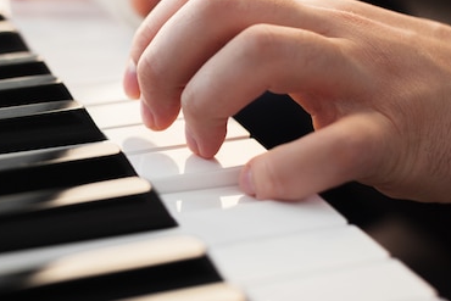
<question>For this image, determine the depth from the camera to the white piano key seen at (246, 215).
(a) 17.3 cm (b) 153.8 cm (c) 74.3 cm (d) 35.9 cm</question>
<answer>d</answer>
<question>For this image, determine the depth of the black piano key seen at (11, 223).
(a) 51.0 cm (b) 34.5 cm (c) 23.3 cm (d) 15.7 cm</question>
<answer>b</answer>
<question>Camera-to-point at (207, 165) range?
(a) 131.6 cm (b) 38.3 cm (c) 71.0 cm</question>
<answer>b</answer>
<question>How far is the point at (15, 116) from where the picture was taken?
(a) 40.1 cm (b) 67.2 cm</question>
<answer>a</answer>
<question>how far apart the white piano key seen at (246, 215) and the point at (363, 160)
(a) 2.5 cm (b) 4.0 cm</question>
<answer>b</answer>
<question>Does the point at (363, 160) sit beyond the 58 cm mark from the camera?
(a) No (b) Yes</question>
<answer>a</answer>
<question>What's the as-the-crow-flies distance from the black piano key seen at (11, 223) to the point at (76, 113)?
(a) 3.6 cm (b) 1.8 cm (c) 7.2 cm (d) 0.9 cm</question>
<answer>c</answer>
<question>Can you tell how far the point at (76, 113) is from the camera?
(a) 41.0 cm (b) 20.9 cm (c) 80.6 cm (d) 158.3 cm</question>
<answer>a</answer>
